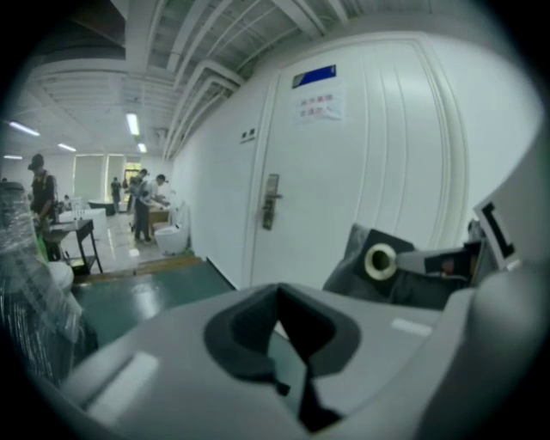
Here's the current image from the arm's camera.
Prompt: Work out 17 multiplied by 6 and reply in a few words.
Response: It is 102

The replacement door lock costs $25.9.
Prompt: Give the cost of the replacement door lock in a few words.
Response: $25.9

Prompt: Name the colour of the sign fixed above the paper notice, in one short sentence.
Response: The sign is blue.

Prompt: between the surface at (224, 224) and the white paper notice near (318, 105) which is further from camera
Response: surface at (224, 224)

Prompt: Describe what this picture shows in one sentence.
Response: A fisheye view past a gripper with black fingertips shows a white door with a notice on it, and people standing at work in a bright room with exposed ceiling pipes to the left.

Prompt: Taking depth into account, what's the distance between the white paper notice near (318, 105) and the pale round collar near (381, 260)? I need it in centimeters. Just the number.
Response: 74.1

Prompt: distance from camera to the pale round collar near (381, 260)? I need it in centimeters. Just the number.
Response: 18.9

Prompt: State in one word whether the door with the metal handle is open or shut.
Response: Shut

